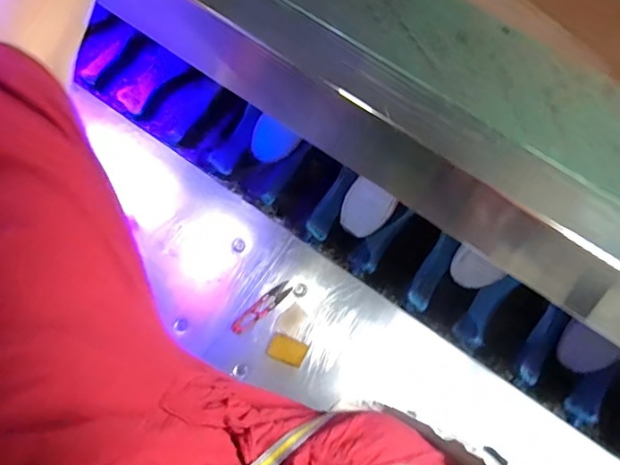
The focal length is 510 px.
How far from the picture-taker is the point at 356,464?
283mm

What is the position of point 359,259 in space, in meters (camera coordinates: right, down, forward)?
(0.079, 0.043, 0.805)

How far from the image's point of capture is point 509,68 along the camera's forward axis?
1.181 feet

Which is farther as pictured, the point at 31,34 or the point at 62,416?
the point at 31,34

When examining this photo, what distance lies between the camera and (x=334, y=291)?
73.9 cm

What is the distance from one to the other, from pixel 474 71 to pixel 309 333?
0.457m

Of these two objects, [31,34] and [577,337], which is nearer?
[31,34]

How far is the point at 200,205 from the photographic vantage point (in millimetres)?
783

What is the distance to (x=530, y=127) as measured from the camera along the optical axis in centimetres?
34.8

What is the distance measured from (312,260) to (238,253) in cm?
11.2

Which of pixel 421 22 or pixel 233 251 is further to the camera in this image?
pixel 233 251

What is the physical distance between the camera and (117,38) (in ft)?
3.007

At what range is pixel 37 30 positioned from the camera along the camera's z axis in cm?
26.0

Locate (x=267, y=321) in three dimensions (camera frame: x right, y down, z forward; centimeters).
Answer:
(-6.1, 12.7, 72.5)

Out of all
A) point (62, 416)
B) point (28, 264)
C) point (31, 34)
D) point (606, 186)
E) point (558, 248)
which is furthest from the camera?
point (558, 248)

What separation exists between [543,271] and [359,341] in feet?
0.862

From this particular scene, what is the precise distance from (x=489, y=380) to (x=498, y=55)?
0.505 metres

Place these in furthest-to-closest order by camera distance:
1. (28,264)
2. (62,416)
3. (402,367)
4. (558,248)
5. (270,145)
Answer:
(270,145) → (402,367) → (558,248) → (28,264) → (62,416)

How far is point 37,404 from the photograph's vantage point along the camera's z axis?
0.550 ft

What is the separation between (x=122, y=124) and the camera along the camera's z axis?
794 millimetres

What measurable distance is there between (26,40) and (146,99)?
2.155 feet

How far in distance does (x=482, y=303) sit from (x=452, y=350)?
0.327 ft

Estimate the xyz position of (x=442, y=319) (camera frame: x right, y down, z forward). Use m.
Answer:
(0.226, 0.148, 0.863)
